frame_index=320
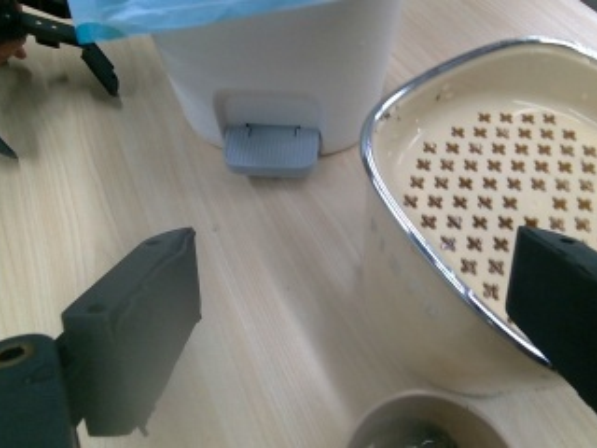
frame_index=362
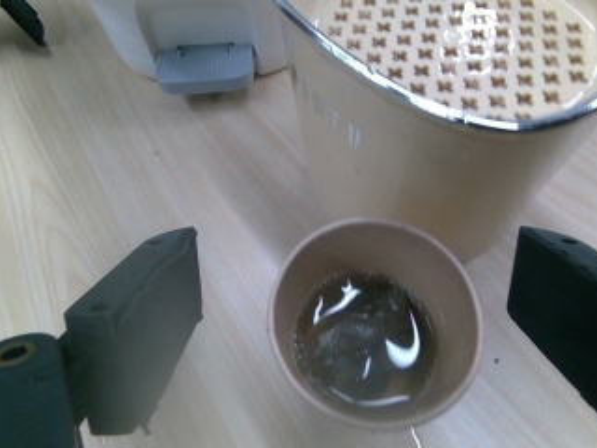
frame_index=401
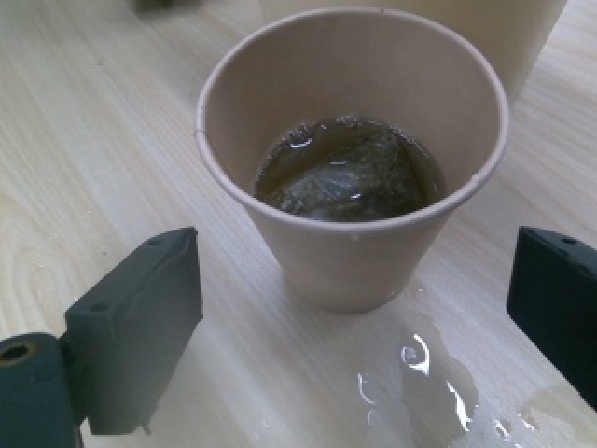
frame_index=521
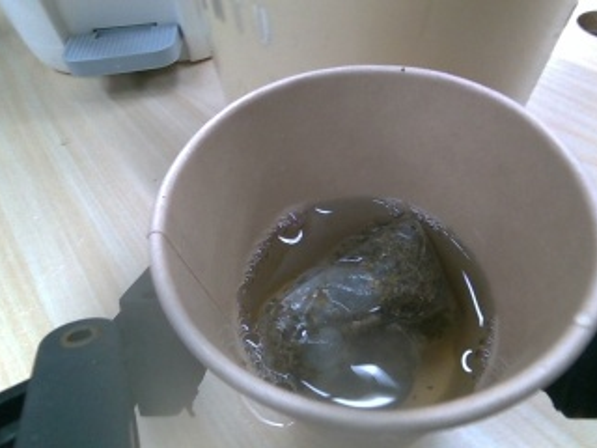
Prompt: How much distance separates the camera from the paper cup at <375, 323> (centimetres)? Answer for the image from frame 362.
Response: I'd estimate 17.5 cm.

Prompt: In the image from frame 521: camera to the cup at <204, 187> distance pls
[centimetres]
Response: 8.4 cm, roughly.

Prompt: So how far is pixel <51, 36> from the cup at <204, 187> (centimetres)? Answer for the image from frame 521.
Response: I get 25.4 cm.

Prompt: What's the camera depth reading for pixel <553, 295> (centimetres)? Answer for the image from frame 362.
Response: 8.2 cm from the camera.

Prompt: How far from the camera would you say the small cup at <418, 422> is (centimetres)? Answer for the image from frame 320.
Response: It's about 18.7 cm away.

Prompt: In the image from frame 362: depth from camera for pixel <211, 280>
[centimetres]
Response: Estimated at 23.7 cm.

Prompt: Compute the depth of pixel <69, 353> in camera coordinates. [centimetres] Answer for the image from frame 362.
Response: Roughly 6.6 cm.

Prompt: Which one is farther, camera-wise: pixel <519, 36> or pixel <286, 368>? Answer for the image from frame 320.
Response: Pixel <519, 36> is the farther one.

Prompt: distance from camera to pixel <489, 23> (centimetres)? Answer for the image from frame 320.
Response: 40.8 cm.

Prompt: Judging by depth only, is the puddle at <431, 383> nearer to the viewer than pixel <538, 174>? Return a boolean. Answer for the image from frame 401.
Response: True

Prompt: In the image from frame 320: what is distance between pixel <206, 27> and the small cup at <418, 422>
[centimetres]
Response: Estimated: 22.9 cm.

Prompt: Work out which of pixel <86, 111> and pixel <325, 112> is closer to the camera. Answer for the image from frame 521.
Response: The closer one is pixel <325, 112>.

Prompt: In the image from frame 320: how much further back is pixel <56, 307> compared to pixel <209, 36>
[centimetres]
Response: 4.4 cm, approximately.

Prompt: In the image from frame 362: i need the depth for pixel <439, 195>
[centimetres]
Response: I'd say 15.9 cm.

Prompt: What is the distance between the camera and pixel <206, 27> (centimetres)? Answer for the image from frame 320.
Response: 22.2 cm.

